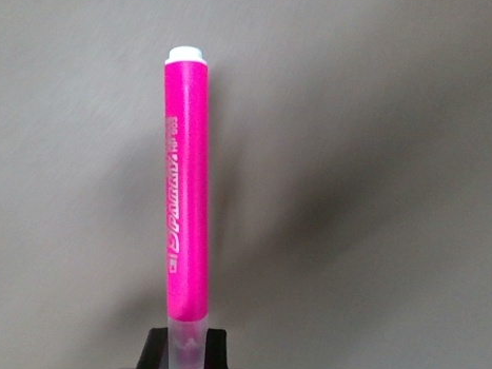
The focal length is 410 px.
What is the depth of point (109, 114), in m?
0.191
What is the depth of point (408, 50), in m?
0.188
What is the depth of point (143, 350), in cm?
14.3
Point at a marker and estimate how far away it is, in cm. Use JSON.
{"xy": [185, 71], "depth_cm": 13.3}
